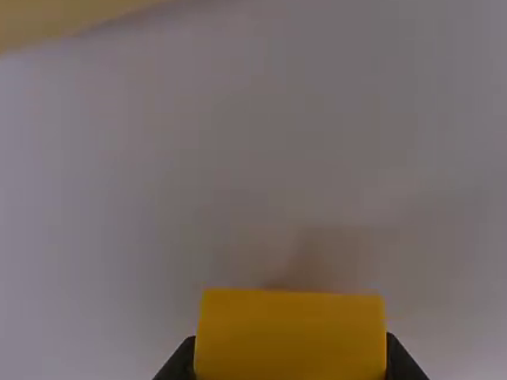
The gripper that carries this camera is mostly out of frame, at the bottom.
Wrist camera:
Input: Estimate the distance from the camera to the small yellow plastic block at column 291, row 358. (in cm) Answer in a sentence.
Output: The distance from the camera to the small yellow plastic block at column 291, row 358 is 7.7 cm.
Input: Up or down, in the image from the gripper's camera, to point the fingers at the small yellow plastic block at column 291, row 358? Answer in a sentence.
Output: To point straight at the small yellow plastic block at column 291, row 358, the robot's hand shifts in its camera picture up.
